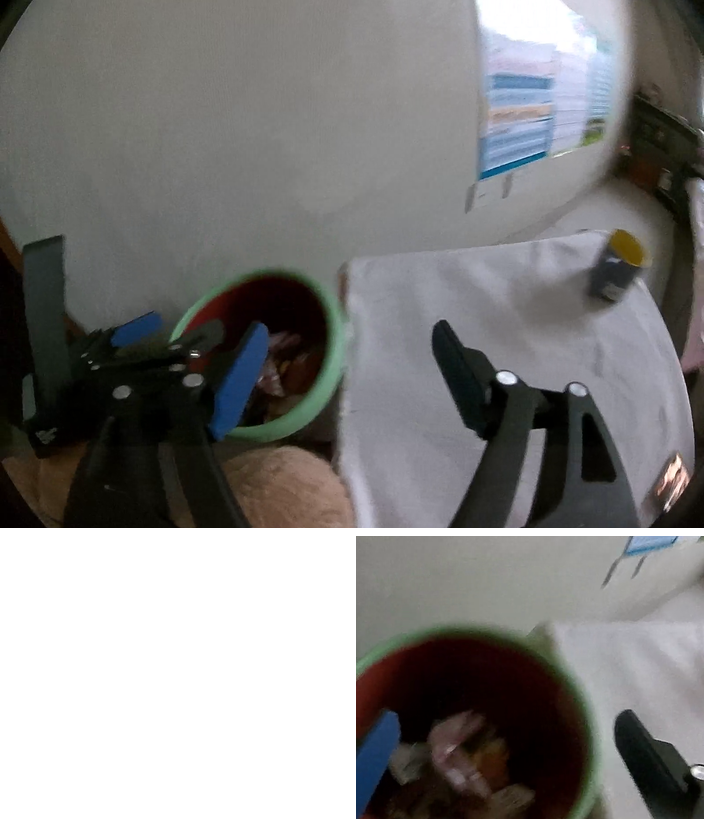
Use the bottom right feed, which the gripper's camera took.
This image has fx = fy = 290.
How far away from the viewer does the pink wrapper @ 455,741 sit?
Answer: 30.3 centimetres.
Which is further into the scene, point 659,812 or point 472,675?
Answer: Point 472,675.
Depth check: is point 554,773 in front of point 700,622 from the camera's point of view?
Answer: Yep.
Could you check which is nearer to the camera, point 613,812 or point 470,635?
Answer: Point 613,812.
